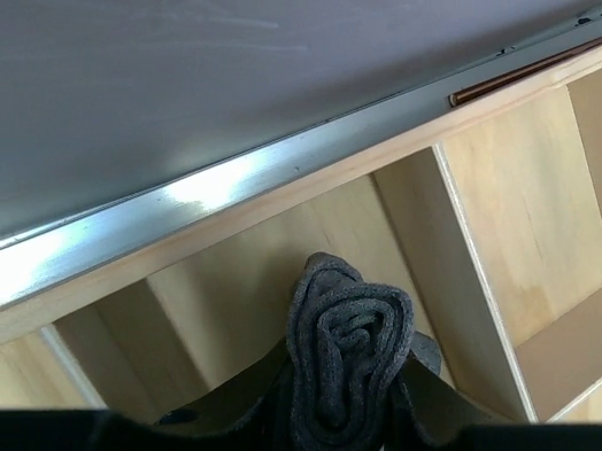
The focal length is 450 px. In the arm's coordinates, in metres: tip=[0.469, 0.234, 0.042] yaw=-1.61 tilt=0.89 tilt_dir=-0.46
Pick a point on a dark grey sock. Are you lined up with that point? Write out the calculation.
Dark grey sock: pixel (350, 337)
Where the gripper would land, going straight down: (327, 322)
Gap right in the image ≈ -0.016 m (as if seen from straight overhead; perspective puts the point's pixel right of the landing spot)
Gap up in the image ≈ 0.007 m (as if seen from straight overhead; perspective puts the point's pixel below the landing spot)
Image right, in the arm's axes = (cos(yaw), sin(yaw)) = (cos(-1.61), sin(-1.61)) = (-0.039, -0.999)
Image up, in the arm's axes = (-sin(yaw), cos(yaw)) = (0.999, -0.039)
Move = gap right · image right + gap up · image up = -0.016 · (-0.039, -0.999) + 0.007 · (0.999, -0.039) = (0.008, 0.016) m
Goal = tip + move = (0.469, 0.234) + (0.008, 0.016) = (0.477, 0.250) m
Distance to move = √(0.008² + 0.016²) = 0.018 m
Lined up (within 0.02 m)? 0.018 < 0.02, so yes
